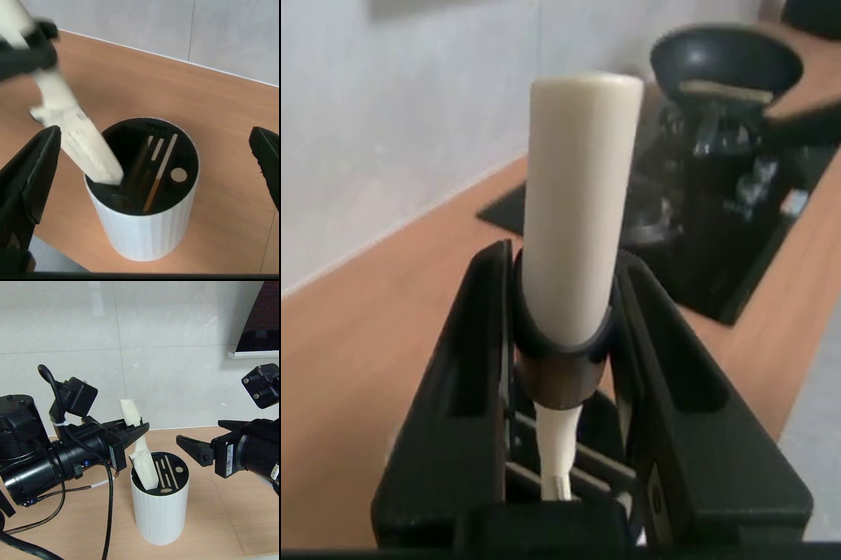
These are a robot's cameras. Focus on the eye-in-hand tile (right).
How far back from the lens is the point at <376, 371>, in m? 0.545 m
Camera distance of the point at <810, 94>, in m? 1.177 m
How much more distant from the viewpoint is the dark pan near <726, 58> than the point at <443, 159>, in m? 0.226 m
i need the depth for the point at <816, 470>
Use m. 1.379 m
Which is at less depth: the black cooktop near <726, 234> or the point at <826, 445>? the black cooktop near <726, 234>
which is deeper the point at <384, 58> or the point at <827, 356> the point at <827, 356>
Please compute the straight-line distance between the black cooktop near <726, 234> and the dark pan near <726, 58>. Use m. 0.442 m
How far are the point at <826, 445> and the point at <810, 94> from each other, in m? 0.933 m
